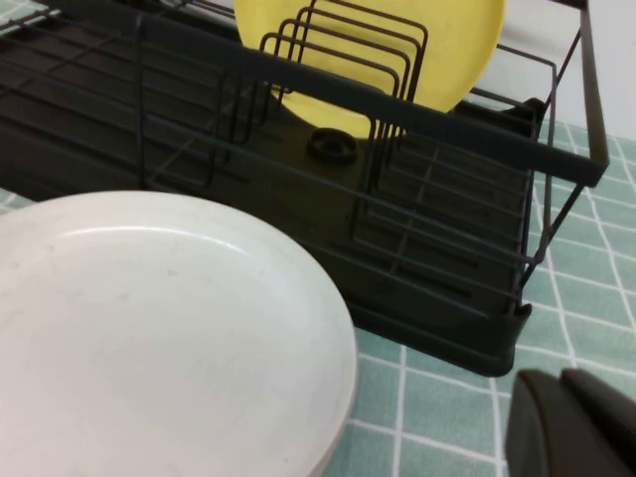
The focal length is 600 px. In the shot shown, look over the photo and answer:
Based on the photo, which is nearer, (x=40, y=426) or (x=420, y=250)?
(x=40, y=426)

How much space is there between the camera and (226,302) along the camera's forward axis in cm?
30.7

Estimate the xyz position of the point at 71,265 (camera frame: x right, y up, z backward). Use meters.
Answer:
(-0.120, -0.010, -0.304)

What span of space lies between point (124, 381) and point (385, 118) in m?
0.161

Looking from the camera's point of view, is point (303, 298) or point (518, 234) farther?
point (518, 234)

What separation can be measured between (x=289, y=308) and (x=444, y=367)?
8.6cm

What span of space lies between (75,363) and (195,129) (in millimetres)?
208

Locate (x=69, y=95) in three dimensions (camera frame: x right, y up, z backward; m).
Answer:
(-0.169, 0.105, -0.424)

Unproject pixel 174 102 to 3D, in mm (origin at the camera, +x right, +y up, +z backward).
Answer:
(-101, 106, -447)

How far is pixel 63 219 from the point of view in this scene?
30.8cm

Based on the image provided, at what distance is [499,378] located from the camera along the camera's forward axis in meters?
0.314

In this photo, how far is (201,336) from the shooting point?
29.2 centimetres

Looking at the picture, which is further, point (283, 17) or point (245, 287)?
point (283, 17)

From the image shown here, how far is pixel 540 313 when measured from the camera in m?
0.358

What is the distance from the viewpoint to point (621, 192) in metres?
0.484

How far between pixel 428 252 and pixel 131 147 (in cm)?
20.3

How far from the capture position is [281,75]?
259 mm

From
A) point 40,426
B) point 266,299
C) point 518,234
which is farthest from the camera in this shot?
point 518,234

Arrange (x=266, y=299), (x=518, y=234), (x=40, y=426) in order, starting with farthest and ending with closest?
(x=518, y=234)
(x=266, y=299)
(x=40, y=426)

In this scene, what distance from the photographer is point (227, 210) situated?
327mm

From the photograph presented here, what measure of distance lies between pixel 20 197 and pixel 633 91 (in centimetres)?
50.0

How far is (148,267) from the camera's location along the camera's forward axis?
0.314m

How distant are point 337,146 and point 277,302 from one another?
0.548 feet
